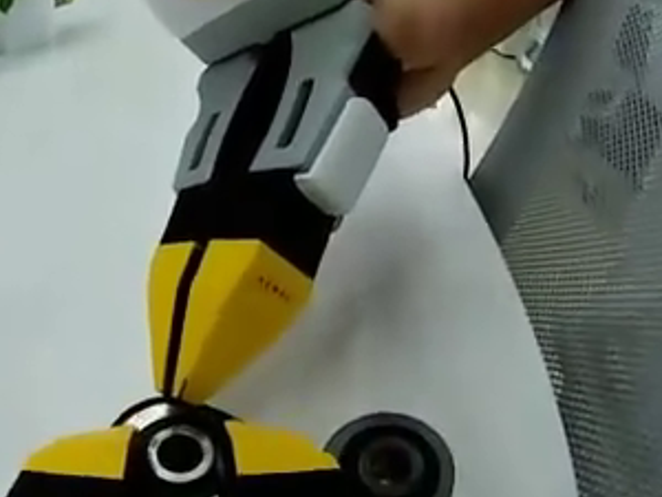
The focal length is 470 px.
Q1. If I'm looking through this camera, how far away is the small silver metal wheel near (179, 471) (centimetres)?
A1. 11.2 cm

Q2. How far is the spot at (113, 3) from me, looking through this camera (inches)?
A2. 41.8 in

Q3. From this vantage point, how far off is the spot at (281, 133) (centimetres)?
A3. 13.8 cm

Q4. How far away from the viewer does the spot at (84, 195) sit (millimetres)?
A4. 260 mm

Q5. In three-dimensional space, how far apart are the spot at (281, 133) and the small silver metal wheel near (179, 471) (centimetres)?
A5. 10.2 cm

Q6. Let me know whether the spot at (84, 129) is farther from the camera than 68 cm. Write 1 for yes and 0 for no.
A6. 0

